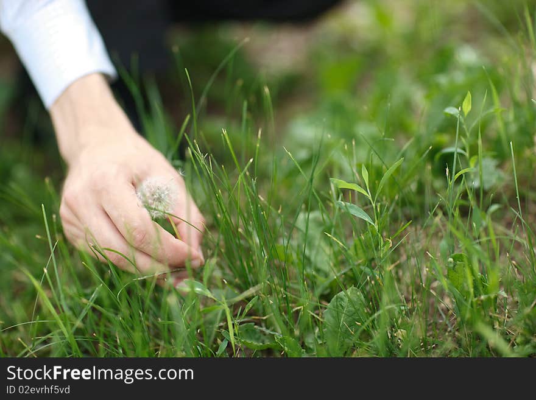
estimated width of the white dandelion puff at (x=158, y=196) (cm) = 3.0
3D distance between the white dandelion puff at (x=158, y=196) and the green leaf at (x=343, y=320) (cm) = 16.3
